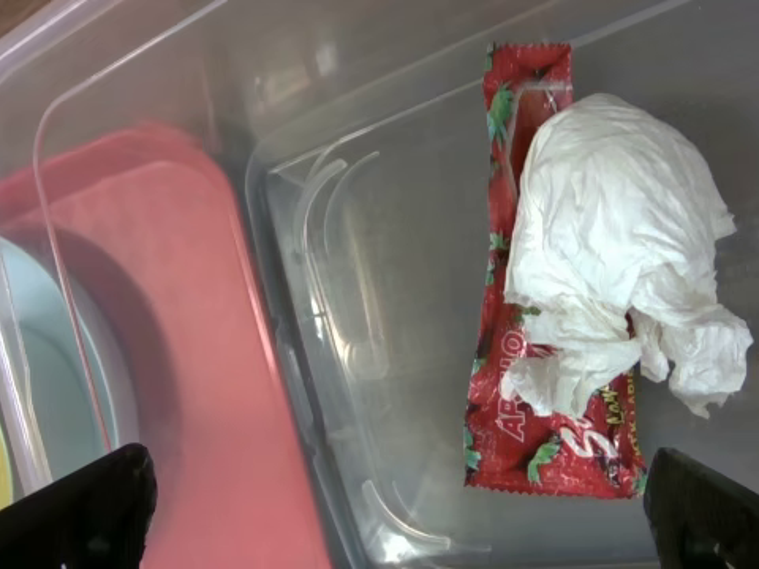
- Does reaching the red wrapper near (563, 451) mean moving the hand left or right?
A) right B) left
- A)
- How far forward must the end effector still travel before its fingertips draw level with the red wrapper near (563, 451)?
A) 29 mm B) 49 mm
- B)
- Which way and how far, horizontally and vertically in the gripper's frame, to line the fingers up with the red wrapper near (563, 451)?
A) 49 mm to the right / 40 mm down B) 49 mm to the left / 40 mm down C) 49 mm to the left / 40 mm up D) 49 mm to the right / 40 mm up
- A)
